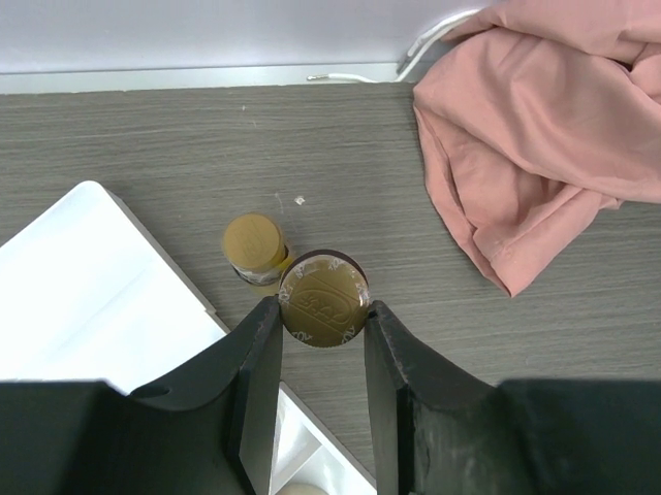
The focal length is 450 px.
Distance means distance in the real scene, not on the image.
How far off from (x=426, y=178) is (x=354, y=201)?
64mm

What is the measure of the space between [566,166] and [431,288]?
138mm

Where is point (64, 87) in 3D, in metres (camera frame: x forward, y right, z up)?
(0.390, -0.234, 0.141)

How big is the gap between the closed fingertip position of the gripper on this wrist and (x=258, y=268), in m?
0.078

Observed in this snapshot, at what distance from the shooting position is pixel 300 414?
31.4 centimetres

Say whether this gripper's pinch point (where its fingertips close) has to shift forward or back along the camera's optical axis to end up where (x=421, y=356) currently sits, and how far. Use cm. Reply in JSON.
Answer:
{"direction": "back", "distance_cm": 5.6}

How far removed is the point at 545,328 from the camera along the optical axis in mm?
372

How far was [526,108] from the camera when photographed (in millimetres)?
321

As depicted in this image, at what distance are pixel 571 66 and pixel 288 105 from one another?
219mm

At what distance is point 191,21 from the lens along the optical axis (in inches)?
13.82

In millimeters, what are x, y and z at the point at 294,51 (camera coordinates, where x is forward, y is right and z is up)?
(397, -31, 175)

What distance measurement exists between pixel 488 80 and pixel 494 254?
131 millimetres

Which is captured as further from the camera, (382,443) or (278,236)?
(278,236)

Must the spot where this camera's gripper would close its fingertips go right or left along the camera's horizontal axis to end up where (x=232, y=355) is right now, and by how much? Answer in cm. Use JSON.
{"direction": "left", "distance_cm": 1.7}

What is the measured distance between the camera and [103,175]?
1.224 ft

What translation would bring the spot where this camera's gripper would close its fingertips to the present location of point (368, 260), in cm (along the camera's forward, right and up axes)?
(22.4, 3.5, 0.9)

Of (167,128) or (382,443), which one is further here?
(167,128)

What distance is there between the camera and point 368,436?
0.351 m

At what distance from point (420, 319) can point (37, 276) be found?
31.1 cm

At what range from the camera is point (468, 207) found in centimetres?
37.4

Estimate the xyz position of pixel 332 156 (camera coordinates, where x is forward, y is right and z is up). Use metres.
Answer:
(0.387, 0.001, 0.079)

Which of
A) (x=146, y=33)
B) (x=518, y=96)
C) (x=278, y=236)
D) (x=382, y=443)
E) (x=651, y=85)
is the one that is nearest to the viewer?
(x=382, y=443)

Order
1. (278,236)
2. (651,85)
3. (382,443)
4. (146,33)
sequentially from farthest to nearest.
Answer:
(146,33)
(651,85)
(278,236)
(382,443)

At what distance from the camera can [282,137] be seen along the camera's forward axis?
38.7 centimetres

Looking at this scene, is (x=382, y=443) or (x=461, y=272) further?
(x=461, y=272)

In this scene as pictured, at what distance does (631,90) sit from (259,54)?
287 mm

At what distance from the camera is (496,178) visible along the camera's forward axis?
0.364m
